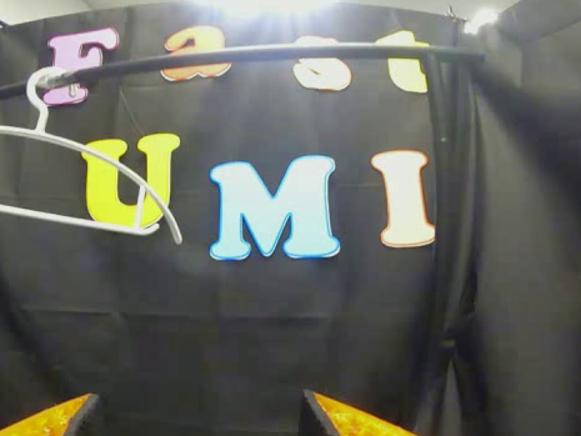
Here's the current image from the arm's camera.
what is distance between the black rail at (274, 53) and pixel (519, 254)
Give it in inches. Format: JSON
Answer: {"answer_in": 32}
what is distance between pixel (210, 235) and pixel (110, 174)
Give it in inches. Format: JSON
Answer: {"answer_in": 14}
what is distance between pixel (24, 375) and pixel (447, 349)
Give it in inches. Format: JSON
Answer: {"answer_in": 48}
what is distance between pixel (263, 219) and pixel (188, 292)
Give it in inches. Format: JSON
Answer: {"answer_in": 12}
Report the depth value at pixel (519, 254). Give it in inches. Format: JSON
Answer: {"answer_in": 34}
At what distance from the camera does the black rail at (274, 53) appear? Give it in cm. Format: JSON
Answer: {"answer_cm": 35}
